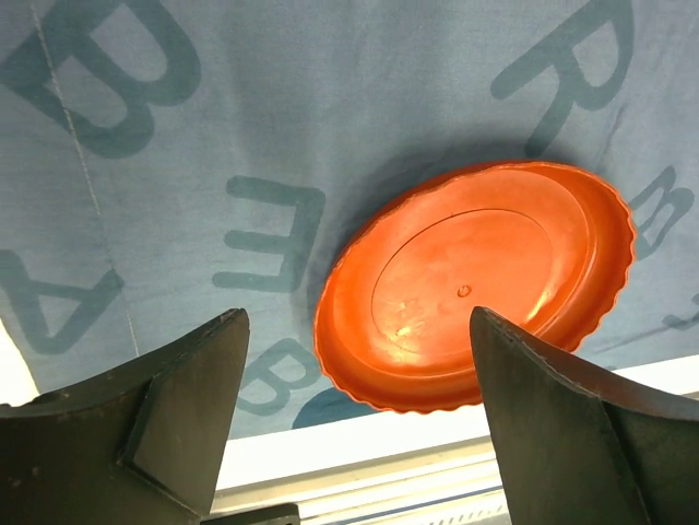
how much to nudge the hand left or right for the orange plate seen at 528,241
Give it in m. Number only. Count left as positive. -0.090
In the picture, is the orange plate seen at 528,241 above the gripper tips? yes
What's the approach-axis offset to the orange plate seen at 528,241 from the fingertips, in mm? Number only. 74
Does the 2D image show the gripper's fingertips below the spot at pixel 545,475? no
